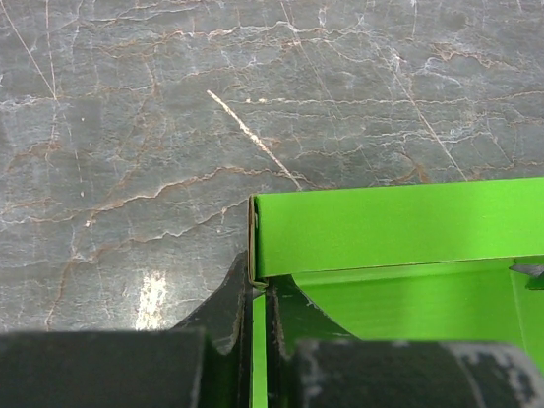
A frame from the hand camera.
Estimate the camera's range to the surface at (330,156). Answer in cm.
20 cm
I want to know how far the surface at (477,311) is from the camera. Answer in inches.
7 in
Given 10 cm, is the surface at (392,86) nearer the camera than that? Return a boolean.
False
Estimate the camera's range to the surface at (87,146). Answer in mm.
185 mm
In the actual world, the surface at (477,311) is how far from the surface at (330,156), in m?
0.10 m
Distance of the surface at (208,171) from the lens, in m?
0.19 m
